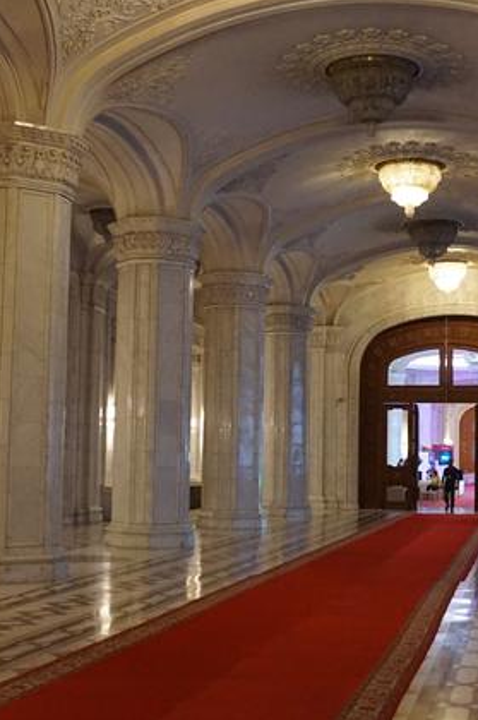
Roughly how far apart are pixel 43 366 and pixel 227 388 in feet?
21.1

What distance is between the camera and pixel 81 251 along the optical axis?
16770 millimetres

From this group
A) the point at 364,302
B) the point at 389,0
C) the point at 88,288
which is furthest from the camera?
the point at 364,302

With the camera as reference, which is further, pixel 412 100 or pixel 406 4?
pixel 412 100

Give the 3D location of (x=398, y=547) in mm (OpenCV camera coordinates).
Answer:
(1857, 2182, 12828)

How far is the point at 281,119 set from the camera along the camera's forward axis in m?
11.7

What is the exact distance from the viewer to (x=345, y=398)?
23.5 m

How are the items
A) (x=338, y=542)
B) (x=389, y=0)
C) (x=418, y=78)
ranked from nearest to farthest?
1. (x=389, y=0)
2. (x=418, y=78)
3. (x=338, y=542)

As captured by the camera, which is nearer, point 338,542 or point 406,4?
point 406,4

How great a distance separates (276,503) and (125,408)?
22.5ft

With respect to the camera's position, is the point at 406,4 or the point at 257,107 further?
the point at 257,107

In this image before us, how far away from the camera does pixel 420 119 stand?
11.7m

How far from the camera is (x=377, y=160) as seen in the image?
45.0 ft

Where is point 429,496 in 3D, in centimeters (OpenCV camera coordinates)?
(489, 349, 2828)

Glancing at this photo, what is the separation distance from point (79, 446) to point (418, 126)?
7354 millimetres

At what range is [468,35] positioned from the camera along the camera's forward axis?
9.41 m

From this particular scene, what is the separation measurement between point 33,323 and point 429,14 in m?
4.09

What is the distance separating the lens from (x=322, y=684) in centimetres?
504

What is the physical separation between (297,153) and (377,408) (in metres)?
11.5

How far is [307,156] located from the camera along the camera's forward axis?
44.0 feet

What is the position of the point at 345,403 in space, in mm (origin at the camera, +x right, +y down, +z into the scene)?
(2262, 928, 23482)

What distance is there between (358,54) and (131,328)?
13.3 ft

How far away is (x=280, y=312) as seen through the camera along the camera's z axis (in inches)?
751
